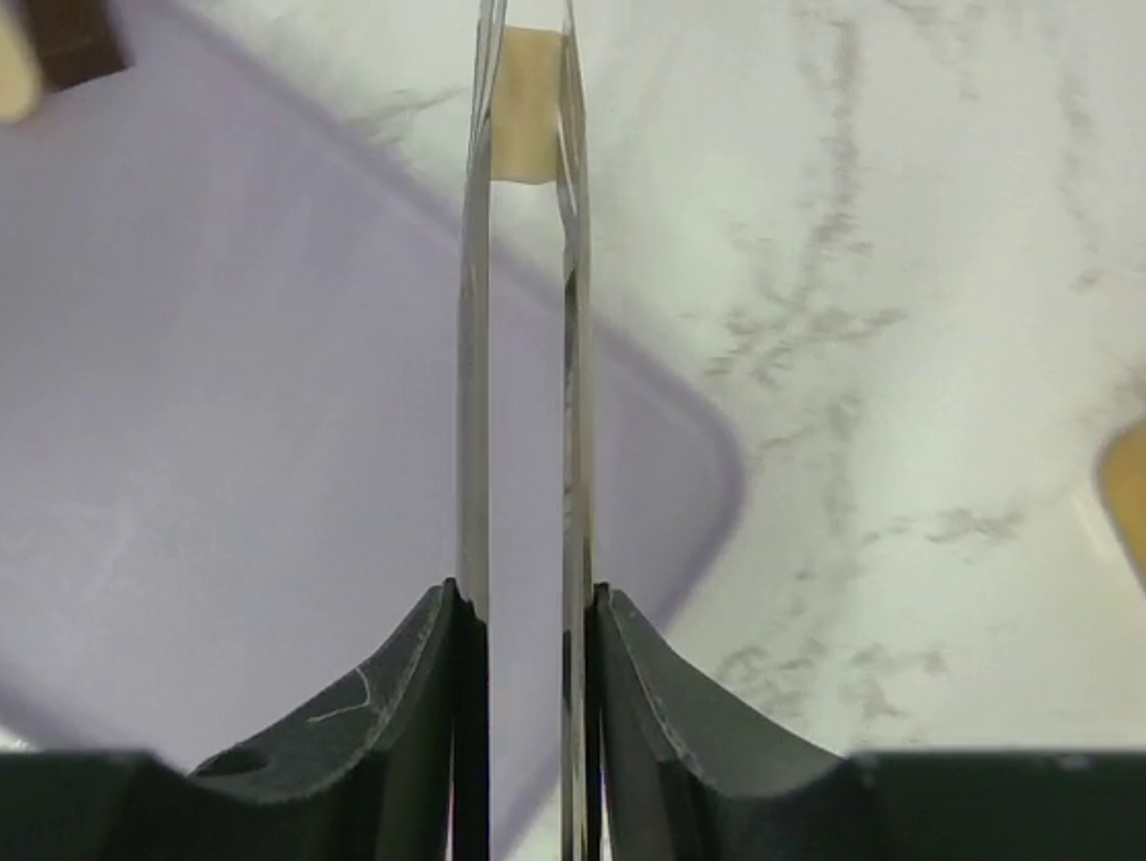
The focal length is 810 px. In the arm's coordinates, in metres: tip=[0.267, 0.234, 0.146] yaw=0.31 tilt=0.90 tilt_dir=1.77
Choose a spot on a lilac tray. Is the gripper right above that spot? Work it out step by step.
Lilac tray: at (167, 296)
Going straight down, the gripper lands at: (481, 565)
Offset right in the image ≈ -0.104 m
Offset up in the image ≈ 0.090 m
Image right, in the arm's axes = (cos(yaw), sin(yaw)) = (cos(0.31), sin(0.31)) = (0.952, 0.305)
Image up, in the arm's axes = (-sin(yaw), cos(yaw)) = (-0.305, 0.952)
Move = offset right × image right + offset up × image up = -0.104 × (0.952, 0.305) + 0.090 × (-0.305, 0.952) = (-0.126, 0.054) m
Goal = tip + move = (0.267, 0.234) + (-0.126, 0.054) = (0.141, 0.288) m
Distance to move = √((-0.126)² + 0.054²) = 0.137 m
Lined up (within 0.02 m)? 0.137 ≥ 0.02, so no
